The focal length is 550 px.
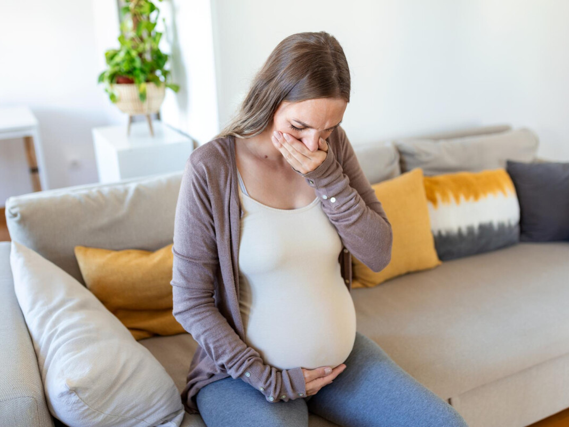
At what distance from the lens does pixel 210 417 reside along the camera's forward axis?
1.12 m

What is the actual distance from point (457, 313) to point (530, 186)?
2.49ft

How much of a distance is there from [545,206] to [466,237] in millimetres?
376

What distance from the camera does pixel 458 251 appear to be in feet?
6.66

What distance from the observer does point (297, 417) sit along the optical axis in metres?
1.10

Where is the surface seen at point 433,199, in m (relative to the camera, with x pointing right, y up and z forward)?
(0.55, 0.05, 1.99)

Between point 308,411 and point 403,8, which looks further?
point 403,8

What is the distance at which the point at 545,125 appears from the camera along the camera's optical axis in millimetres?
2803

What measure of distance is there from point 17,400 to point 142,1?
1.69 metres

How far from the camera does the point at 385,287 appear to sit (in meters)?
1.85

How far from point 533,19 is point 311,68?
6.56ft

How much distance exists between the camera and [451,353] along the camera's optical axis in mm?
1496

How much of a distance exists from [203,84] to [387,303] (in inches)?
41.2

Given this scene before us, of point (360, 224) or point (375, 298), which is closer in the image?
point (360, 224)

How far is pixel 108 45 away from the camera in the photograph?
3261 millimetres

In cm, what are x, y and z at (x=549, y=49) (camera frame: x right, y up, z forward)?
(130, 80, 266)

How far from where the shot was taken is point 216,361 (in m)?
1.13

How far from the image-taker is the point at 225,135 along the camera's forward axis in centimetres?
117

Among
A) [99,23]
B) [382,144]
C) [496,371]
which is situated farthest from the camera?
[99,23]

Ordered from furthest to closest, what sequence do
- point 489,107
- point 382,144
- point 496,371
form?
point 489,107
point 382,144
point 496,371

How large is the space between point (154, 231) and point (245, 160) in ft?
1.79

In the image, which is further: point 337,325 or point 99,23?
point 99,23

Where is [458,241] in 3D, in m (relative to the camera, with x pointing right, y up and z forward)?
(0.65, -0.10, 2.02)
